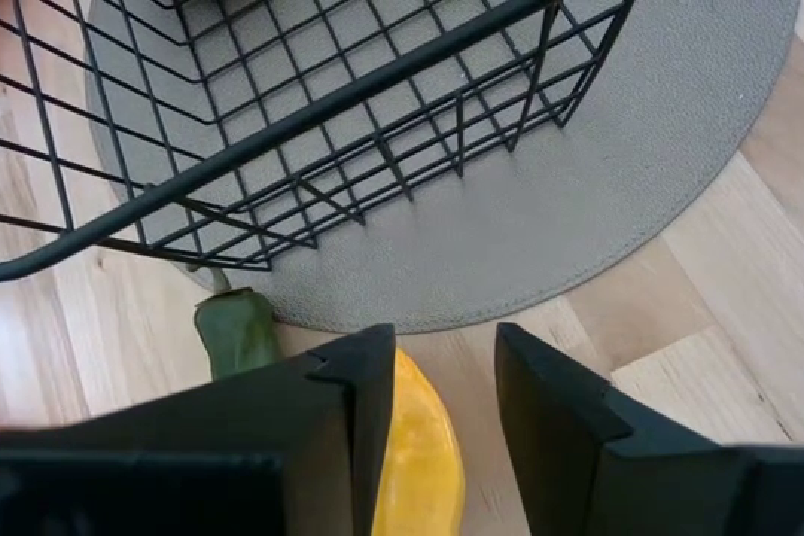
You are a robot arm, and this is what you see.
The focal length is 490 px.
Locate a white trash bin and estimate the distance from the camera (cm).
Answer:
No white trash bin visible.
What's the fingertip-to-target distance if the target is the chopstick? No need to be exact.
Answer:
Not in view.
wrist cam: the yellow-orange squash at (425, 445) above or below the jaws' center line, how far
No need to be exact.
Answer:
Down: 6 centimeters.
